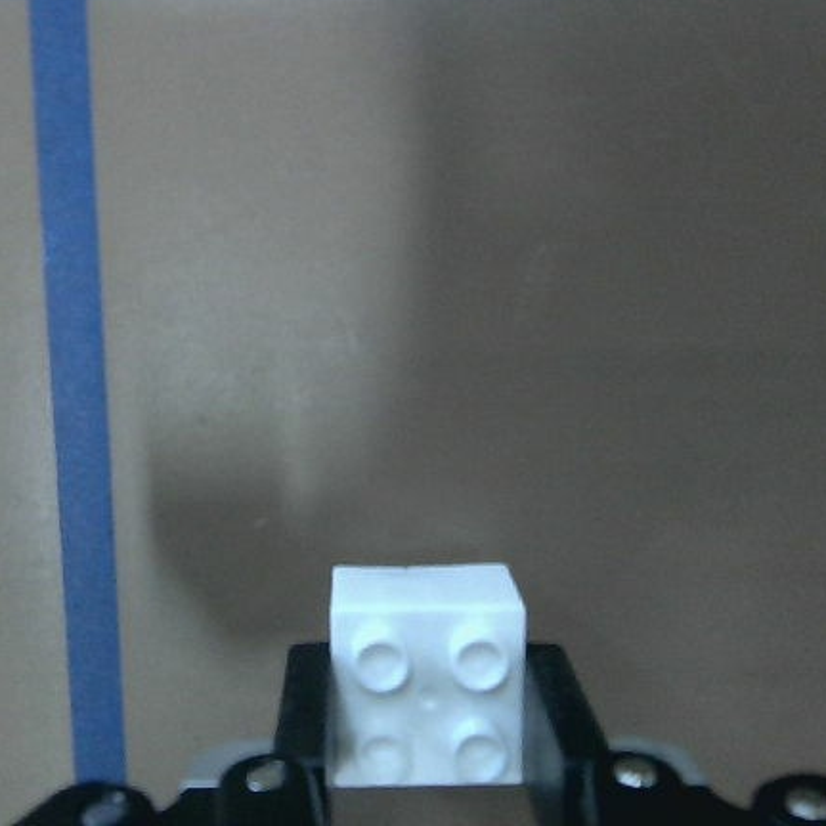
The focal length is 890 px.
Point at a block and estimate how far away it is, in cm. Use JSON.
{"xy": [427, 639], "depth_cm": 14.9}
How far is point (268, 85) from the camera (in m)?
0.16
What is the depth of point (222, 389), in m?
0.17
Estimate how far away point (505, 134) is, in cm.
16.2
